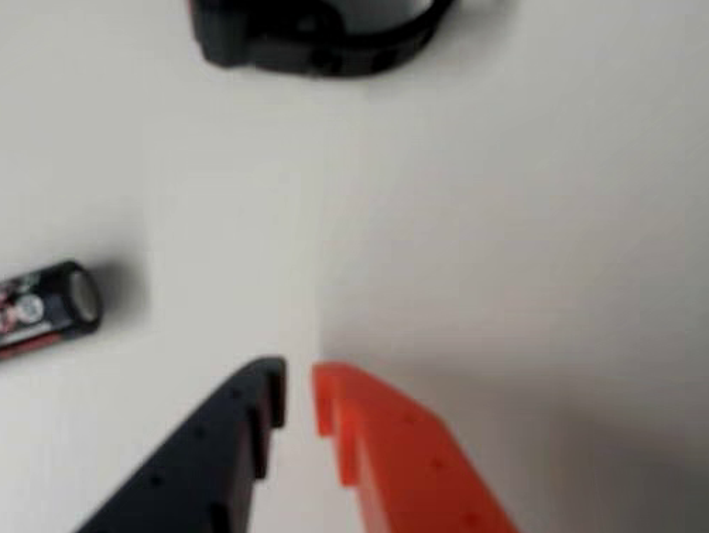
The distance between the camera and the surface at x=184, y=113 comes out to 13.8 centimeters.
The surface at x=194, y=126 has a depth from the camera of 13.8 centimeters.
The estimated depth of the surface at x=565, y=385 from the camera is 13.4 centimeters.
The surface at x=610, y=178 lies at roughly 13.6 centimeters from the camera.
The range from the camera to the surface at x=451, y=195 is 13.6 centimeters.
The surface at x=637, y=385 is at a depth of 13.4 centimeters.
